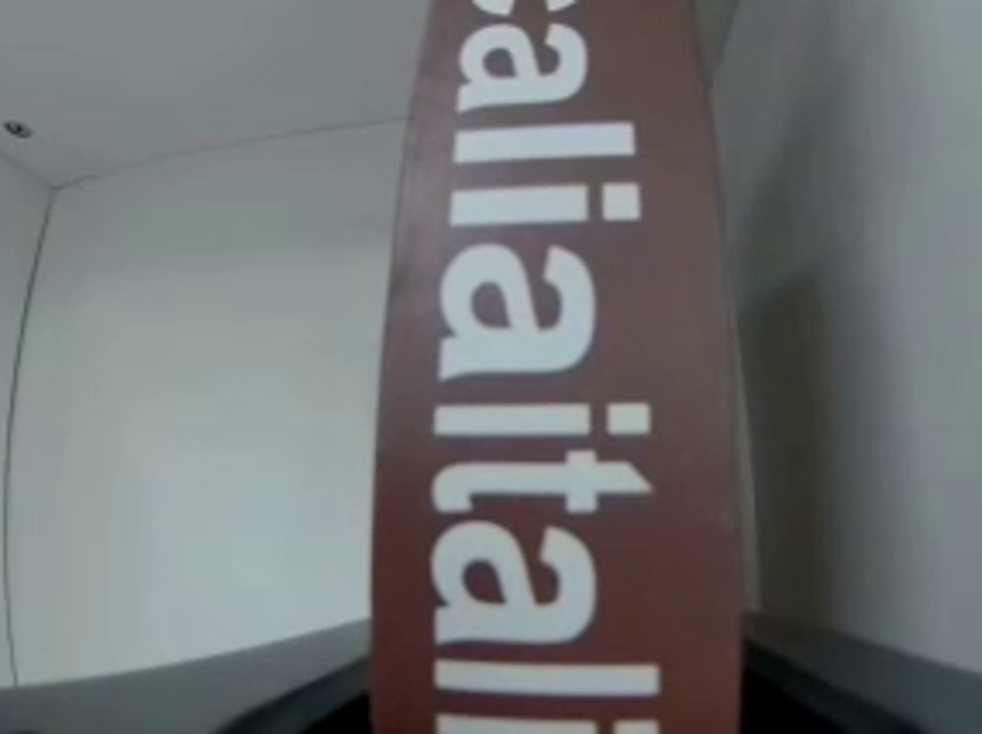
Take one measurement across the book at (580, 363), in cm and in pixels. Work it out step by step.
Actual size ≈ 4.4 cm
Edge pixels: (383, 359), (734, 367)
Apparent size = √((734 − 383)² + (367 − 359)²) = 351 px
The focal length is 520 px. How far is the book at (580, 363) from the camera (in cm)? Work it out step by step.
Depth = focal length × actual size / apparent size = 520 × 4.4 / 351 = 6.5 cm
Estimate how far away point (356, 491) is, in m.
0.193
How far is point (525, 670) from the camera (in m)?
0.056
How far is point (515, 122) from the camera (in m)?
0.071
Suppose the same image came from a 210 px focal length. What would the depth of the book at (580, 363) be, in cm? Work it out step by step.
Depth = focal length × actual size / apparent size = 210 × 4.4 / 351 = 2.6 cm
